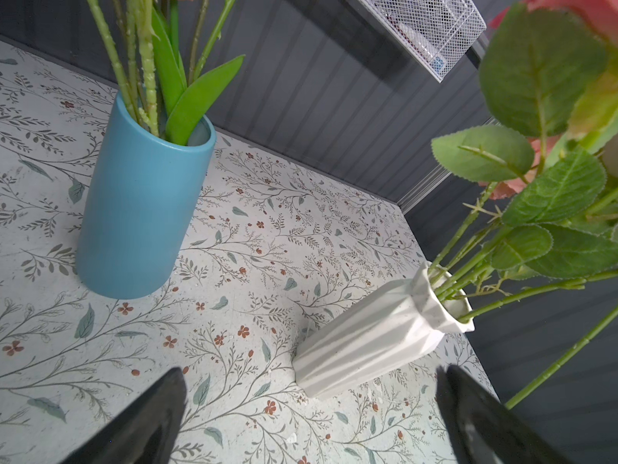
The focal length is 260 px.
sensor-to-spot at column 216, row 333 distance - 13.8 in.
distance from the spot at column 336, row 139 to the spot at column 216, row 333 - 22.9 in.
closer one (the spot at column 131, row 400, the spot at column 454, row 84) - The spot at column 131, row 400.
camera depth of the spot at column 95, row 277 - 11.0 in.
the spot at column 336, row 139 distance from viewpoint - 29.4 in.
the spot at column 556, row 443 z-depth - 22.9 in.
